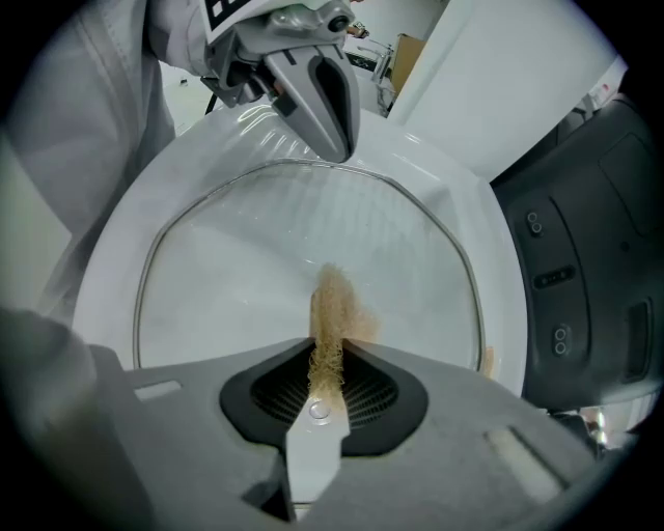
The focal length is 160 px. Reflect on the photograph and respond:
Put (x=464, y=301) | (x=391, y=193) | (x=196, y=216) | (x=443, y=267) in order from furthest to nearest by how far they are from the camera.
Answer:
1. (x=391, y=193)
2. (x=443, y=267)
3. (x=464, y=301)
4. (x=196, y=216)

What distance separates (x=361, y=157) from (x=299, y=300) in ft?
0.690

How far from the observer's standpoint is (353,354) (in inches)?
3.40

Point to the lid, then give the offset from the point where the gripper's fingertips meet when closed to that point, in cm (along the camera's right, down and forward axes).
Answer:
(260,258), offset (-5.5, -5.5, 2.8)

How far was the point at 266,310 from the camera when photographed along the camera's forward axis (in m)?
0.132

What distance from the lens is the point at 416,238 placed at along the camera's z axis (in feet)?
0.690

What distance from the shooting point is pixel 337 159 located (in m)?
0.128

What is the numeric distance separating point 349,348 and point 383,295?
9.5 centimetres

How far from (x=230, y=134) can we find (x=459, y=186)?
0.338m

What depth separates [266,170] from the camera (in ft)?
0.488

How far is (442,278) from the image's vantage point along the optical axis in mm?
176

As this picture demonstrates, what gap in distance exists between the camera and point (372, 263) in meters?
0.177

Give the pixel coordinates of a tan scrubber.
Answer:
(333,301)

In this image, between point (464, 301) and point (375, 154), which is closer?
point (464, 301)

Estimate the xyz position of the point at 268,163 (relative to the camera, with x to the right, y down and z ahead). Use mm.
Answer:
(-68, -108, 151)

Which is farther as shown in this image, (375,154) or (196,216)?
(375,154)

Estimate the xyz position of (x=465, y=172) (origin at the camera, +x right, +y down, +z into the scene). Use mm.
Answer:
(250, -163, 213)

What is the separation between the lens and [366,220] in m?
0.187

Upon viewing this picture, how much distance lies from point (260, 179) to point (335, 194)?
0.085 m
